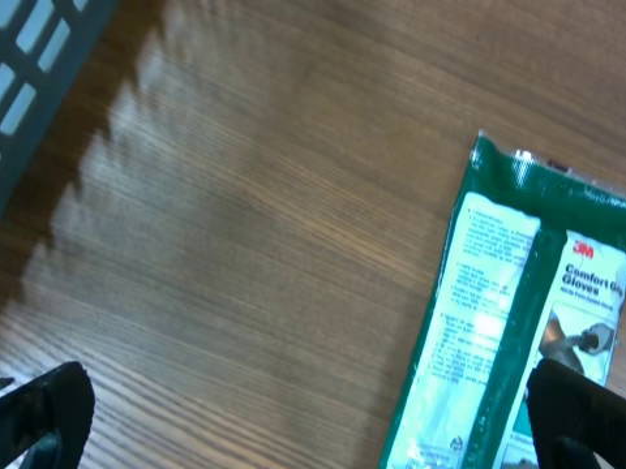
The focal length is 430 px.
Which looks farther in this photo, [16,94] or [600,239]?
[600,239]

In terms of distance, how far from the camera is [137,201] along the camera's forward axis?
25.8 cm

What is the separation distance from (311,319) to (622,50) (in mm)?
294

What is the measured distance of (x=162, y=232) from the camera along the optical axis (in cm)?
25.8

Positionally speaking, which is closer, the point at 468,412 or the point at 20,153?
the point at 20,153

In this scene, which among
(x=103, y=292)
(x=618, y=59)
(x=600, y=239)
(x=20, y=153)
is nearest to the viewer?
(x=20, y=153)

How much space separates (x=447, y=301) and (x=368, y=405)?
82 mm

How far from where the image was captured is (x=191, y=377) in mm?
254

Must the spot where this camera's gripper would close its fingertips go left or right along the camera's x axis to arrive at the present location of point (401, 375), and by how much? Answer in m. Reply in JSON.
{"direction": "right", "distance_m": 0.057}

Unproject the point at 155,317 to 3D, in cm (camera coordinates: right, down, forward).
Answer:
(-9.5, 5.0, 25.4)

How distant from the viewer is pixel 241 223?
26.3cm

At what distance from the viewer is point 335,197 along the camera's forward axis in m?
0.271

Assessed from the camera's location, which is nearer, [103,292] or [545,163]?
[103,292]

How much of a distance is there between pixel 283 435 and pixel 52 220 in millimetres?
191

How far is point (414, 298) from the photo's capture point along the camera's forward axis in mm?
272

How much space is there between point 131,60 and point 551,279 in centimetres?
29.9

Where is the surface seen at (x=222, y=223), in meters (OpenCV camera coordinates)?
(-0.056, -0.007, 0.262)

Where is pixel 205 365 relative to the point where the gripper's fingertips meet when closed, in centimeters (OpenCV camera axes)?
(-6.4, 4.5, 16.0)

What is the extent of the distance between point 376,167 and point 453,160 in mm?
53

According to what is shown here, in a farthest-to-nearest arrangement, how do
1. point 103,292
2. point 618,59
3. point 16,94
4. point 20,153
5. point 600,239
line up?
point 618,59 → point 600,239 → point 103,292 → point 20,153 → point 16,94

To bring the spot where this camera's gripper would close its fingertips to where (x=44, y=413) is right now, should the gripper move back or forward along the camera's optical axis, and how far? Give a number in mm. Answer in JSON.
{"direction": "back", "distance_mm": 18}

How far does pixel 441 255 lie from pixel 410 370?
2.97 inches

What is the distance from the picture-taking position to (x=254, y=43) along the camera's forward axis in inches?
10.73

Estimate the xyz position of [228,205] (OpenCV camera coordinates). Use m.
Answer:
(-0.052, -0.018, 0.263)

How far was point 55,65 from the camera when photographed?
218 mm

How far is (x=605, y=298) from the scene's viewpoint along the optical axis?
0.272 m

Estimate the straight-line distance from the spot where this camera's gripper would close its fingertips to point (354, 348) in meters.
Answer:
0.177
